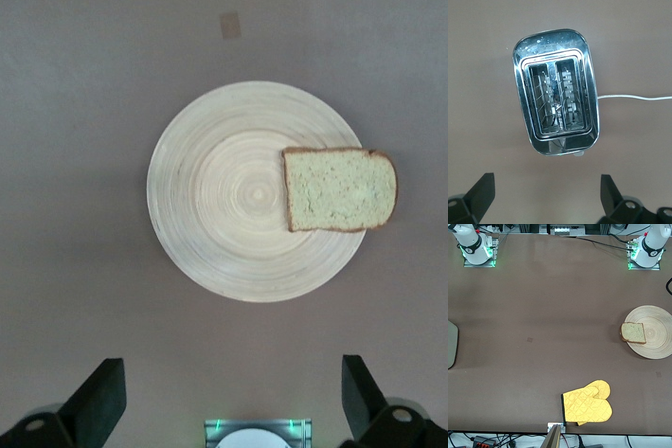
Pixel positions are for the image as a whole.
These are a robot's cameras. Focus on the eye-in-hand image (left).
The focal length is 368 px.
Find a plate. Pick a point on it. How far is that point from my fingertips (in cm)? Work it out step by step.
Where the fingertips would meet: pixel (235, 363), depth ~ 16.4 cm
Plate: pixel (226, 211), depth ~ 52.6 cm
Ahead = object depth - fingertip depth = 52.6 - 16.4 = 36.2 cm
Right of the fingertips ~ -3.5 cm
Down from the fingertips ~ -8.1 cm
Straight-line distance = sqrt(ahead**2 + right**2 + down**2) = sqrt(36.2**2 + (-3.5)**2 + (-8.1)**2) = 37.3 cm
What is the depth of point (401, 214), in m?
0.531
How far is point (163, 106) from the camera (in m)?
0.497
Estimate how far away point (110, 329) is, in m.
0.603
